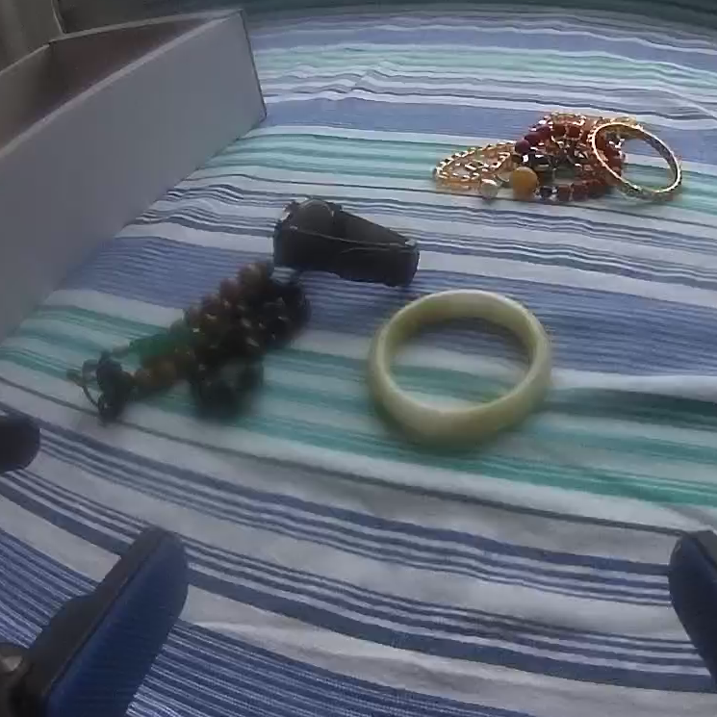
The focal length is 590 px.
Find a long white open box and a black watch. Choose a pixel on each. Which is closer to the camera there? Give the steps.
Long white open box: pixel (71, 175), depth ≈ 30.9 cm
Black watch: pixel (352, 249), depth ≈ 27.1 cm
Comparison: 27.1 < 30.9
Closer to the camera: black watch
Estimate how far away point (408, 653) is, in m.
0.173
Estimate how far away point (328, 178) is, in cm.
37.3
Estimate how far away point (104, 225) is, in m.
0.347
